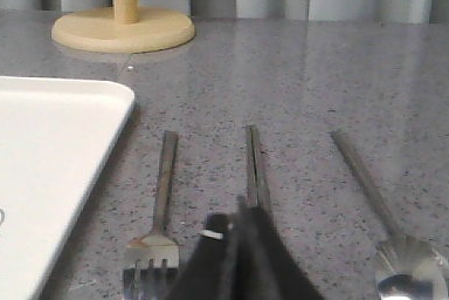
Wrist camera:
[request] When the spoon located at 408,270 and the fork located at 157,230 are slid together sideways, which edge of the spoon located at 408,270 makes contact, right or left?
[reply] Left
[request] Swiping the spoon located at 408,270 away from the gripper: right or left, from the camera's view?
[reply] Right
